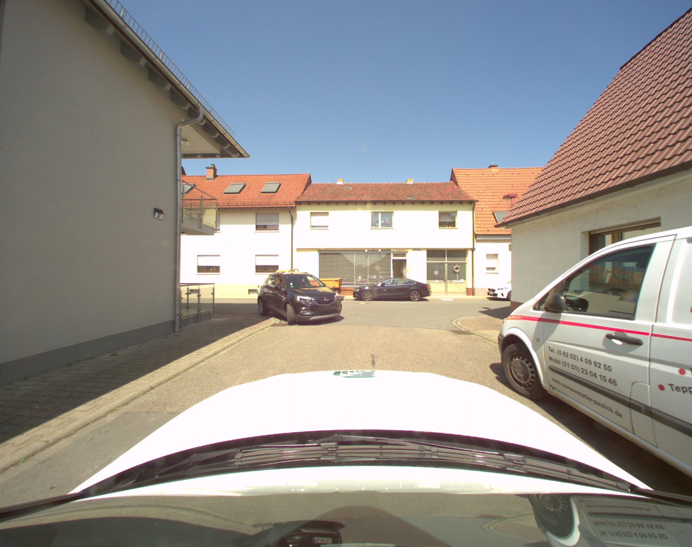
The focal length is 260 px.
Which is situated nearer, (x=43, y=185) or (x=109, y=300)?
(x=43, y=185)

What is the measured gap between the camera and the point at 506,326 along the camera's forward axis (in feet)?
11.9

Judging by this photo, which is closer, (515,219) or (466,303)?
(515,219)

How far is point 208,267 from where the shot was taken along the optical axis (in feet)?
62.0

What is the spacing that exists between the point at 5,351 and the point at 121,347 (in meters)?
1.80

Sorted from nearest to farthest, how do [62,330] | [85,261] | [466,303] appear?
[62,330], [85,261], [466,303]

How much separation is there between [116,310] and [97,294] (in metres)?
0.51

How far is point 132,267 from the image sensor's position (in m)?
5.46

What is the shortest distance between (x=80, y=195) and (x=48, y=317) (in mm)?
2039

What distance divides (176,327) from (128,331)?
133 cm

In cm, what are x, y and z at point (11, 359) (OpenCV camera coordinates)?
(-469, 120, 358)

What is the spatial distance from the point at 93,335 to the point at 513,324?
6.94m

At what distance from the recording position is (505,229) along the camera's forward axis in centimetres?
943

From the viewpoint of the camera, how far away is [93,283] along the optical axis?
4.69m

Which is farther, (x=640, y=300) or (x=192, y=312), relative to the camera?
(x=192, y=312)

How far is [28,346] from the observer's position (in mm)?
3756

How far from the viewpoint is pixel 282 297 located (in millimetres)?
8599

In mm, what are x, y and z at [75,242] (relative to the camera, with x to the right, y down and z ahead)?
(-4663, -487, 4390)

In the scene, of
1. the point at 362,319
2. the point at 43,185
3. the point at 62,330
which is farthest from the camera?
the point at 362,319

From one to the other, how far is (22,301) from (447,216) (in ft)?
62.4

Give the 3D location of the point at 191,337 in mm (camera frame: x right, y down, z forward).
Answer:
(-3891, 1572, 6306)

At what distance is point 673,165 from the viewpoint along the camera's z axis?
3.76 metres

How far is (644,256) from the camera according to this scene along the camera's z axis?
1.92 m
